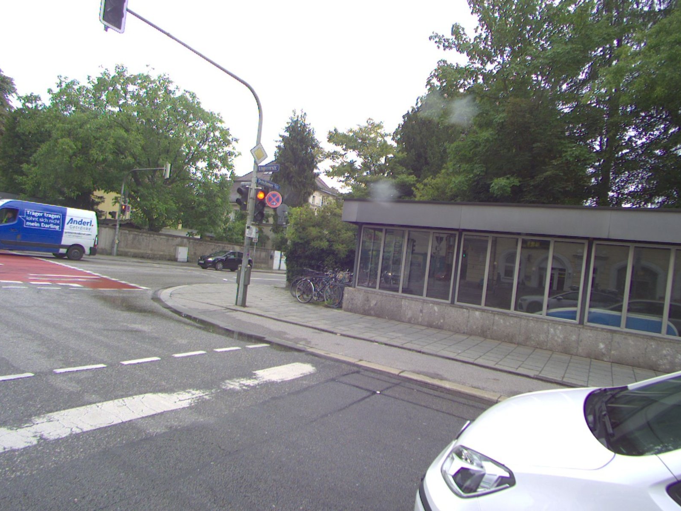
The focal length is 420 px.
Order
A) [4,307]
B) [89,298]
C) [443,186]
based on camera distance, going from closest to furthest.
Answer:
[4,307]
[89,298]
[443,186]

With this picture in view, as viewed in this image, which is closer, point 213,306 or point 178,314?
point 178,314

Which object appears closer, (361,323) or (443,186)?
(361,323)

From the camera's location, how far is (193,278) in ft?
62.3

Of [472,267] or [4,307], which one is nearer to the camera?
[4,307]

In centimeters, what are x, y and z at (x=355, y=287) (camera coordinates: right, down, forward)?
(42, 88, 1206)

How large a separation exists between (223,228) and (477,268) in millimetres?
24748

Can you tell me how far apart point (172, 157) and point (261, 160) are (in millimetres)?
21889

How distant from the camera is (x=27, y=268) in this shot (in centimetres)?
1439

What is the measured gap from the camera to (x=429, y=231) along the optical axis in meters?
11.0

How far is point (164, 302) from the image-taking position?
34.8 feet

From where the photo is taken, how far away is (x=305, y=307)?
473 inches

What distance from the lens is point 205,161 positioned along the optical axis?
3468 centimetres

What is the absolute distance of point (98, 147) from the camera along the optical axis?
2601 centimetres

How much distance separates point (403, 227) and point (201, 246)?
84.1ft

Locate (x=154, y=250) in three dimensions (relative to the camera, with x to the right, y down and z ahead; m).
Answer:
(-13.29, -0.31, 30.57)

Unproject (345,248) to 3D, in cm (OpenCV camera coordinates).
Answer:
(21, -28, 1684)

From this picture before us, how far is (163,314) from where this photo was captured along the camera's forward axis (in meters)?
9.03

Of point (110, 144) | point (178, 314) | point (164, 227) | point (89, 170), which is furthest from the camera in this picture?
point (164, 227)

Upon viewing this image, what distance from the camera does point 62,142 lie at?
79.4ft

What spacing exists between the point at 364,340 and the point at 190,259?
2743cm

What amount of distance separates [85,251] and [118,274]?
643 cm

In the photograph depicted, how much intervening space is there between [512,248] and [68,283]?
1319 centimetres
